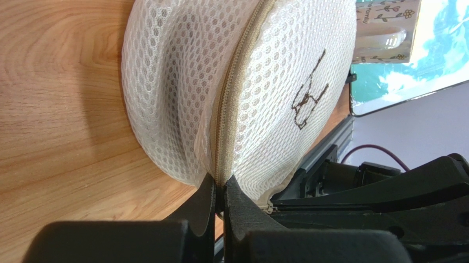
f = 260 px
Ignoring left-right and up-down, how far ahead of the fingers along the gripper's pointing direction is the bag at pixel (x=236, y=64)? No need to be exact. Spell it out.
two centimetres

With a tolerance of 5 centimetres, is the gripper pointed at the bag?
no

